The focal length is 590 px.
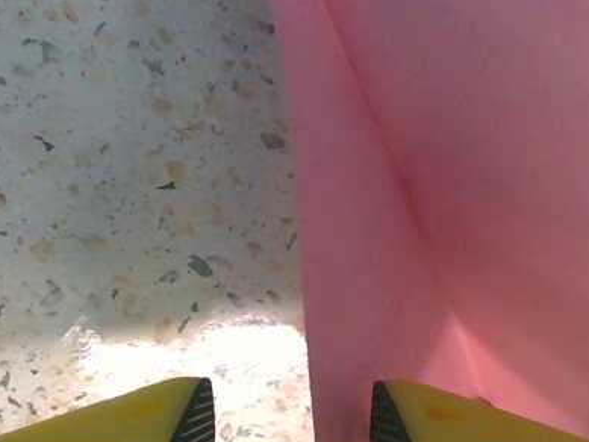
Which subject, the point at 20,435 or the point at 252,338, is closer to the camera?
the point at 20,435

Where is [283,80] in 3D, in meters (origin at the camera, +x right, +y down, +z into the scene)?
(-0.002, -0.024, 0.100)

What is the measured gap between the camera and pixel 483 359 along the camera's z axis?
127 millimetres

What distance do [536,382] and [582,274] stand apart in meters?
0.026

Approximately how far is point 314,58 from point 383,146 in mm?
22

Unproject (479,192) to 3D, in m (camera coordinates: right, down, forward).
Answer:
(0.035, -0.005, 0.113)

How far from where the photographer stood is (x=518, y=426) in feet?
0.241

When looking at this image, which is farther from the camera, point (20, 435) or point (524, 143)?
point (524, 143)

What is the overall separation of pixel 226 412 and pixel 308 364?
0.019 meters

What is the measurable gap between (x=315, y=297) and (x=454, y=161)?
0.120 ft

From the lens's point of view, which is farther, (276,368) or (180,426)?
(276,368)

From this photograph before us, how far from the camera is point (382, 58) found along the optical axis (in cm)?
10.4

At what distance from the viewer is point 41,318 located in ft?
0.354

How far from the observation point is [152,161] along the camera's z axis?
102 mm

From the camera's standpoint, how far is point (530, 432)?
2.85 inches

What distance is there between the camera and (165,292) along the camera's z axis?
109 millimetres

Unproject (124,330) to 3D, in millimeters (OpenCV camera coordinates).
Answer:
(-32, 20, 111)

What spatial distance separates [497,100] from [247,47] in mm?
46

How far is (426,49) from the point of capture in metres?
0.103

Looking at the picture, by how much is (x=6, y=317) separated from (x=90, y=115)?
41mm

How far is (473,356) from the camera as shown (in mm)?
127
